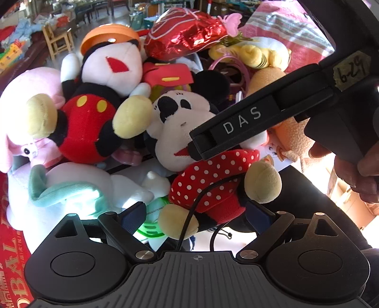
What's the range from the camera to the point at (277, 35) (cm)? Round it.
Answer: 37 cm
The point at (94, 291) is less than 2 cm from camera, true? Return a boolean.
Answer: false
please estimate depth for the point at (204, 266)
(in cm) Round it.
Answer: 5 cm
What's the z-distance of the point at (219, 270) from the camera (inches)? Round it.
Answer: 2 in
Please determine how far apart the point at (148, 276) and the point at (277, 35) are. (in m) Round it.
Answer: 0.57 m
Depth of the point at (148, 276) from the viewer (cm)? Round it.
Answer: 5 cm
